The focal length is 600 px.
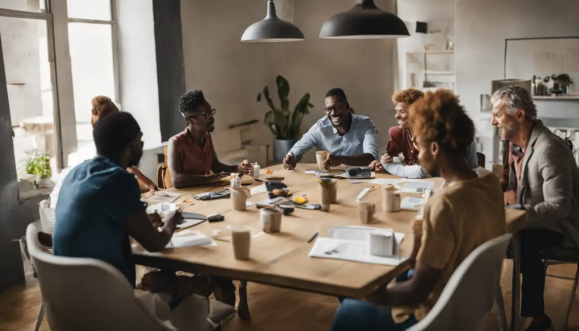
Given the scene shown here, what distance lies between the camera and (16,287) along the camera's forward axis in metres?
4.03

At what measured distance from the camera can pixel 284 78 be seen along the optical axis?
6883 mm

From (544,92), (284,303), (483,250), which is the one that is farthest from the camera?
(544,92)

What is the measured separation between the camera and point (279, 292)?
148 inches

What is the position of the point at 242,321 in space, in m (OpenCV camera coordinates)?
(-0.26, 0.87, 3.36)

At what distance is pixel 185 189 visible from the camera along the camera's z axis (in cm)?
344

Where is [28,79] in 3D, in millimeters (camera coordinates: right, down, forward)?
(-1847, -612, 4230)

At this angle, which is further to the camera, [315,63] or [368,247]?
[315,63]

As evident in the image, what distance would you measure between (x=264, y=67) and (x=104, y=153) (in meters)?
4.55

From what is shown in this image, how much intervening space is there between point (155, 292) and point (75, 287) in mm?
574

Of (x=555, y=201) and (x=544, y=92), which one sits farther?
(x=544, y=92)

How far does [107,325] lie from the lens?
1908 mm

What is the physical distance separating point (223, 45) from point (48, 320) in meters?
4.22

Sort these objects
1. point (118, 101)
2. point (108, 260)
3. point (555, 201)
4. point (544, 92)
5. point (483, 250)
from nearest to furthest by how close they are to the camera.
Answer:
point (483, 250), point (108, 260), point (555, 201), point (118, 101), point (544, 92)

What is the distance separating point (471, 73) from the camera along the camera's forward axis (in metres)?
6.75

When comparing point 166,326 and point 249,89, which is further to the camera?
point 249,89

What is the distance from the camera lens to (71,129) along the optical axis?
14.9 feet

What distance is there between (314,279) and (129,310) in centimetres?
59

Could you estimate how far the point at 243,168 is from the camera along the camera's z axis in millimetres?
3756

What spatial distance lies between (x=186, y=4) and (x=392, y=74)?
2.86m

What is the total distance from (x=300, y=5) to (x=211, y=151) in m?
3.62

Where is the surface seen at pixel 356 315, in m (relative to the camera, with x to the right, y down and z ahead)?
(0.23, 0.52, 2.09)

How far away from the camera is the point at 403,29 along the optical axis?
135 inches
